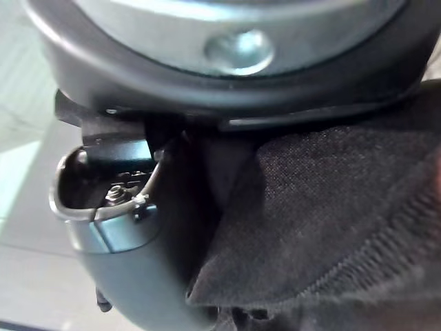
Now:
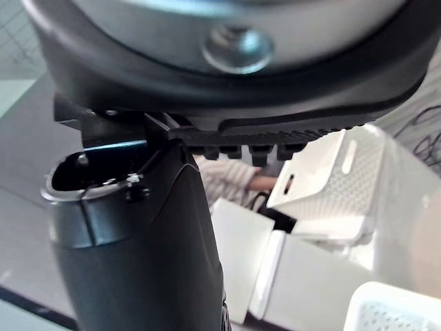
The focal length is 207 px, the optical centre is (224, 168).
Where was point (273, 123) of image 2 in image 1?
on the gripper
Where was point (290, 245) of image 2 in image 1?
hidden
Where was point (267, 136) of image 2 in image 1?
on the gripper
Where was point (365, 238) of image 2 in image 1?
hidden
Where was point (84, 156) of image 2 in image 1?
on the gripper
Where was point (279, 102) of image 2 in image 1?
on the gripper
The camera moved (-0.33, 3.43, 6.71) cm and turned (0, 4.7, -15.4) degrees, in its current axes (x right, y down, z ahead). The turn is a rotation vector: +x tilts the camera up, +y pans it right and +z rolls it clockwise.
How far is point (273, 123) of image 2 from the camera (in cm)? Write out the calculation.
Same point in image 1: it moves with the camera, so can't triangulate
Estimated depth: about 6.6 cm
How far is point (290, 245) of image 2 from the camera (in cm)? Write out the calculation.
Same point in image 1: hidden, so can't triangulate
Estimated depth: about 47.2 cm
